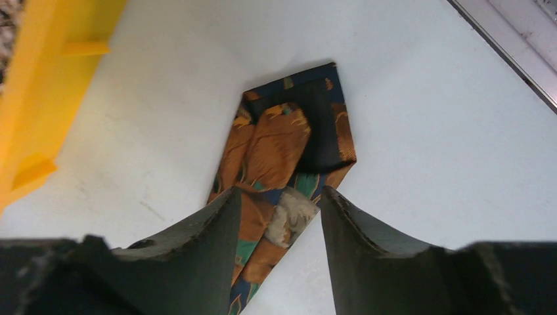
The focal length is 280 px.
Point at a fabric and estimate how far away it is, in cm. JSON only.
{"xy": [289, 155], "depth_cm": 16.9}
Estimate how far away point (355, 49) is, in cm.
15.2
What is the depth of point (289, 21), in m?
0.154
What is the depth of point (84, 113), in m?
0.214
